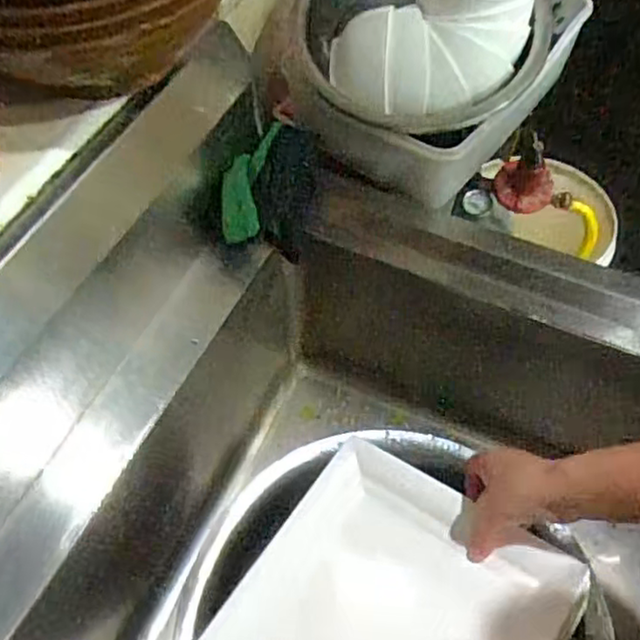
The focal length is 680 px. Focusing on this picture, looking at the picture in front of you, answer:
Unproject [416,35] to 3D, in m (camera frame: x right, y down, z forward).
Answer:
(0.093, -0.272, 0.660)

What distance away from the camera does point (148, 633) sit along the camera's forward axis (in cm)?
70.2

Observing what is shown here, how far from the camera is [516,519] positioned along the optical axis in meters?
0.51

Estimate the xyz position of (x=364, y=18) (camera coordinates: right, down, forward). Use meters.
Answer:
(0.043, -0.285, 0.657)

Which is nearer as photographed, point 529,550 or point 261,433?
point 529,550

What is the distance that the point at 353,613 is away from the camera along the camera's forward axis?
1.875 feet

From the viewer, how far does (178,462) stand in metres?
0.76

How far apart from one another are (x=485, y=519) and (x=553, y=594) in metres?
0.08

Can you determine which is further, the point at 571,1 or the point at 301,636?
the point at 571,1

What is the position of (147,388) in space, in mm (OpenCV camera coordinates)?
(-147, 60, 590)

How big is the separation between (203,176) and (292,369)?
0.28m

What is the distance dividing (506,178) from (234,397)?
0.42 m

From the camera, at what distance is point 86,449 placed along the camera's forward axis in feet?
1.91

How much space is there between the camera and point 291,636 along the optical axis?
22.25 inches

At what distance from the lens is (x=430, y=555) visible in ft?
1.92

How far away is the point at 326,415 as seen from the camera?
0.83 m

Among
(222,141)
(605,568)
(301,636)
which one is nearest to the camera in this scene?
(301,636)

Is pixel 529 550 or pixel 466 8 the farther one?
pixel 466 8

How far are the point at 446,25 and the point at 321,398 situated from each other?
1.449ft

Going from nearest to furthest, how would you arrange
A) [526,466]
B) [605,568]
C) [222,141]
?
[526,466] → [222,141] → [605,568]

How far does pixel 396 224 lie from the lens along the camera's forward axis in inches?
27.09

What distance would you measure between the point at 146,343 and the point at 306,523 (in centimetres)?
22.0

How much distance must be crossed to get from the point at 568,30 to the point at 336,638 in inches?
25.37
